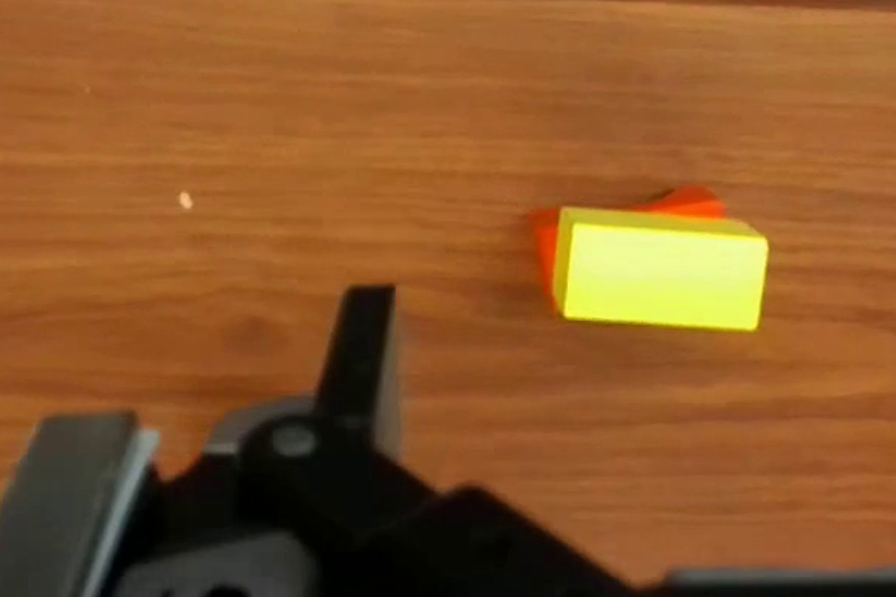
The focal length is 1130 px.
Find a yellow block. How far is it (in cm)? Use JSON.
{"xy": [651, 267], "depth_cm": 35.7}
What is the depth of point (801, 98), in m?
0.397
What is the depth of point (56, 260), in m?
0.383
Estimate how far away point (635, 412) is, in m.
0.411
